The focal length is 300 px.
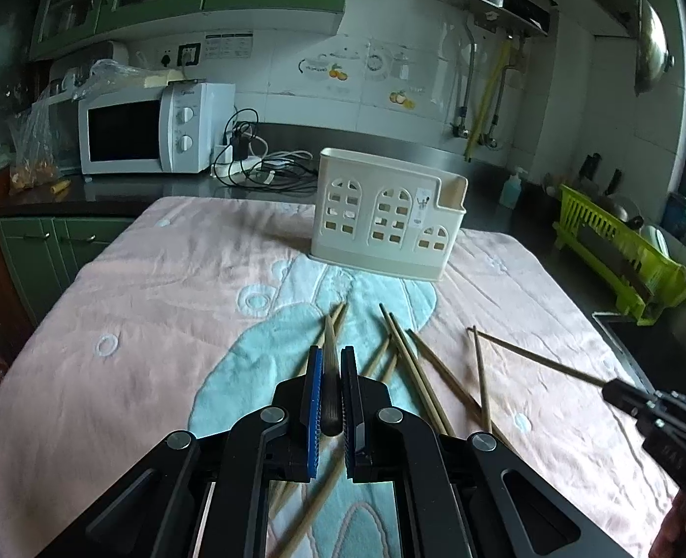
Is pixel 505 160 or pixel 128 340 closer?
pixel 128 340

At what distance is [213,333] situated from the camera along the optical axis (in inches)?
10.48

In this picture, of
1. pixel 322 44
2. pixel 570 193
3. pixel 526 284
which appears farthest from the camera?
pixel 322 44

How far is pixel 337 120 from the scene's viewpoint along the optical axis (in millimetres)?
977

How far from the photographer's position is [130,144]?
614 mm

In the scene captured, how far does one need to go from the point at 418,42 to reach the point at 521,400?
3.681 feet

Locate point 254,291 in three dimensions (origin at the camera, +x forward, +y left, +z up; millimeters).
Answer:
(333, 99, -14)

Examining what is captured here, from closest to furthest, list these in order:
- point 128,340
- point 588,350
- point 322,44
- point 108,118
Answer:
point 128,340, point 588,350, point 108,118, point 322,44

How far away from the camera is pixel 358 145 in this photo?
3.350 ft

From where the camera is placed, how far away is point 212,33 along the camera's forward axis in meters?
0.73

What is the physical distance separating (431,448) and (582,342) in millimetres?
441

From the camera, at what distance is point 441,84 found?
91.0cm

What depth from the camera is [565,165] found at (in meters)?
0.93

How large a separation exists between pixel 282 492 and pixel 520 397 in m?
0.24

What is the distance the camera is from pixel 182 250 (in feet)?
1.23

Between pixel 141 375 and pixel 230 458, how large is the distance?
0.692ft

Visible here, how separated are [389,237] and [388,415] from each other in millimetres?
319

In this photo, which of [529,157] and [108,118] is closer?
[108,118]

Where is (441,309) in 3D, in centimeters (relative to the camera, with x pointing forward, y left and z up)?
(36.2, -12.2, -3.7)

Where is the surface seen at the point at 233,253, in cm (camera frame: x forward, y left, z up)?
(39.2, 14.7, 3.5)

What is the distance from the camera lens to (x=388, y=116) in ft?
3.22

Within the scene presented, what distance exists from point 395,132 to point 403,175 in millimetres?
804
